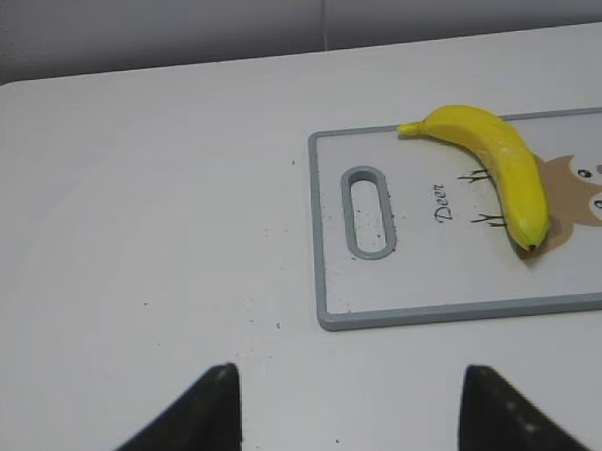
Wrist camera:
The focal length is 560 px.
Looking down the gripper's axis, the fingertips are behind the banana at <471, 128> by 399 mm.
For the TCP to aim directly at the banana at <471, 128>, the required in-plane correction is 111 mm right and 7 mm up.
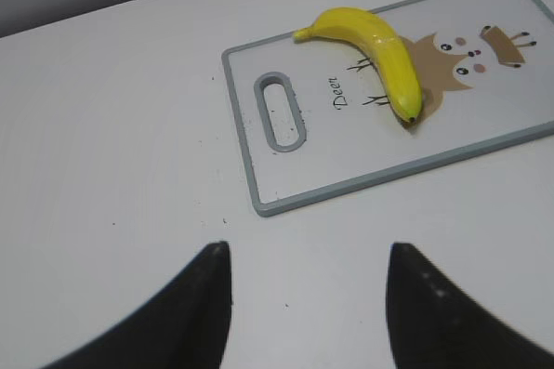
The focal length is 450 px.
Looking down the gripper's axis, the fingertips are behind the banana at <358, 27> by 397 mm.
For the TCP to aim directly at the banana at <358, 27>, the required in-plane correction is 57 mm right and 31 mm up.
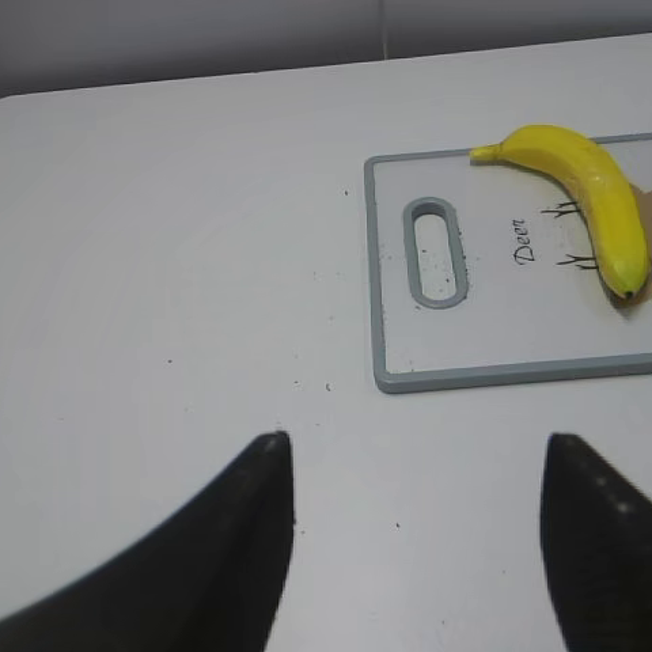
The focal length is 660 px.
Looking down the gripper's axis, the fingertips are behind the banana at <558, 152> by 398 mm.
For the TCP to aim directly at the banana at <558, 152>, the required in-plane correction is 109 mm right and 7 mm up.
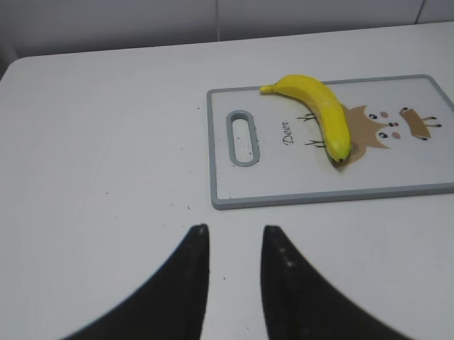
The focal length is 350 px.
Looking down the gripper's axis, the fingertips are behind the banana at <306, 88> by 406 mm.
